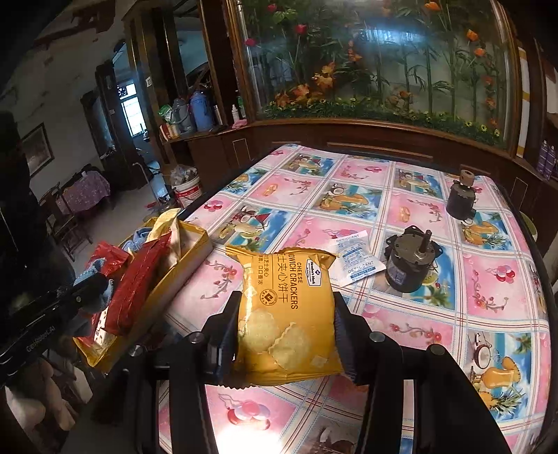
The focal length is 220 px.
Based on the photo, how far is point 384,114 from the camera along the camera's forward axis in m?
1.013

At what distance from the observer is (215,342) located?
7.5 cm

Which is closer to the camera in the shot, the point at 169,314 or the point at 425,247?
the point at 425,247

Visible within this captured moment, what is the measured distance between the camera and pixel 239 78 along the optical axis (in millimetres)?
1178

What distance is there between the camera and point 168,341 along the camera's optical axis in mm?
238

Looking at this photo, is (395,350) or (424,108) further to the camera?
(424,108)

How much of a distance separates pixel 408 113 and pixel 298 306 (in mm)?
1344

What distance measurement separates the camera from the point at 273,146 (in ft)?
4.751

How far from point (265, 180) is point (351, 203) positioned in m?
0.227

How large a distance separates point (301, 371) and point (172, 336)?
0.236 m

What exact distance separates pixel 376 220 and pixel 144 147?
4.658 m

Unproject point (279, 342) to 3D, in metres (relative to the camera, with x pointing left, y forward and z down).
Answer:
(0.002, 0.090, 0.046)

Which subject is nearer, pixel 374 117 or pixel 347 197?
pixel 347 197

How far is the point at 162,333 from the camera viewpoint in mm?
248

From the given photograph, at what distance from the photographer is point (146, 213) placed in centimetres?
223.8

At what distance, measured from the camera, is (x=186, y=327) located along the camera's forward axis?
255 mm

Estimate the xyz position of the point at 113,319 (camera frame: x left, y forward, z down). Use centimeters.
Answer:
(22.0, 19.8, 10.2)

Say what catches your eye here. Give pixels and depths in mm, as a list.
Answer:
- cracker bag (286, 310): 98 mm
